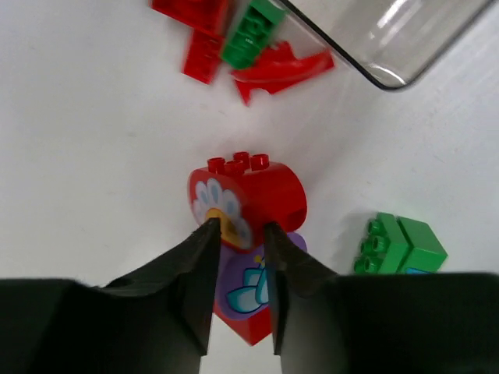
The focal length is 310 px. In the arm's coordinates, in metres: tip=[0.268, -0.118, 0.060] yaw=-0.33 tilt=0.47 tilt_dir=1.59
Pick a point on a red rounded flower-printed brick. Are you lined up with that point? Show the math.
Red rounded flower-printed brick: at (261, 191)
Going straight down, the gripper lands at: (239, 224)
Gap right in the picture: about 0.010 m
Gap up in the picture: about 0.019 m
Picture right, in the arm's axes = (cos(yaw), sin(yaw)) = (cos(-0.33), sin(-0.33)) = (0.946, -0.324)
Picture up, in the arm's axes = (-sin(yaw), cos(yaw)) = (0.324, 0.946)
Move = gap right * picture right + gap up * picture up = 0.010 * (0.946, -0.324) + 0.019 * (0.324, 0.946) = (0.016, 0.015) m
New position = tip + move = (0.268, -0.118) + (0.016, 0.015) = (0.284, -0.103) m
Length of the move = sqrt(0.016^2 + 0.015^2) = 0.022 m
Lined up (within 0.02 m)? 0.022 >= 0.02, so no
